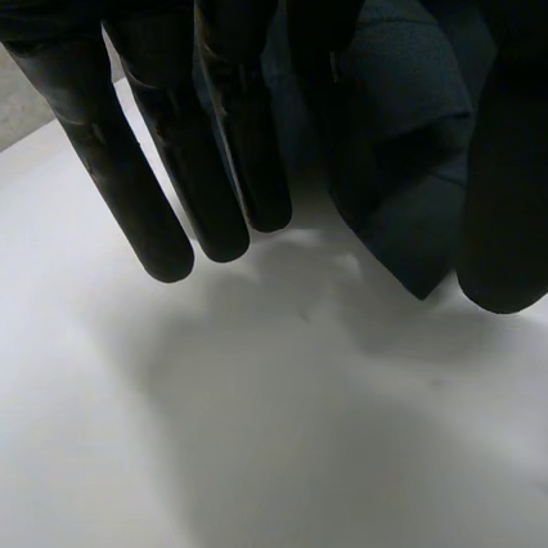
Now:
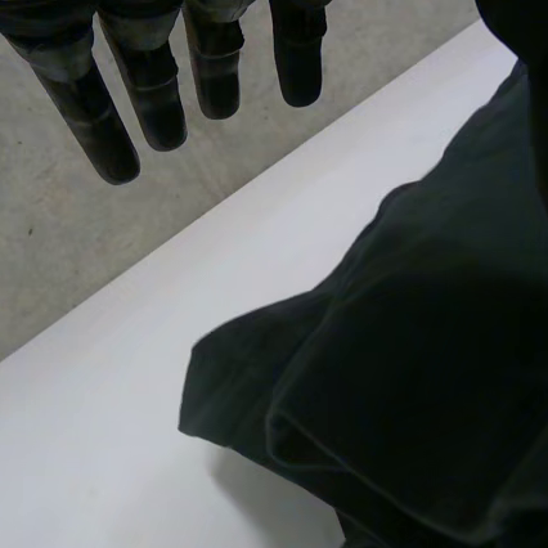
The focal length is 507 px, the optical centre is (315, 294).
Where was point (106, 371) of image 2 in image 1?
out of view
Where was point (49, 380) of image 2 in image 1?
out of view
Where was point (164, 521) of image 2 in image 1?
[82, 346]
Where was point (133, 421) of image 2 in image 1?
[28, 269]
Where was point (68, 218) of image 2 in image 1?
out of view
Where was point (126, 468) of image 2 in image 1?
[24, 311]
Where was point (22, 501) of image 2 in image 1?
out of view
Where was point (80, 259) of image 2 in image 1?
out of view
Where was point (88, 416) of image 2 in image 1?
out of view
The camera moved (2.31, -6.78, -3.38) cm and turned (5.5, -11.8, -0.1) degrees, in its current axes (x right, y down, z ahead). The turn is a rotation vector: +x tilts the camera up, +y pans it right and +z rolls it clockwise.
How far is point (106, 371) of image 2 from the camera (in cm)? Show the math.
In image 1: out of view, so can't triangulate
Estimated depth ≈ 40.8 cm
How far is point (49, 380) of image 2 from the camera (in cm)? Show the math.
In image 1: out of view, so can't triangulate
Estimated depth ≈ 45.8 cm
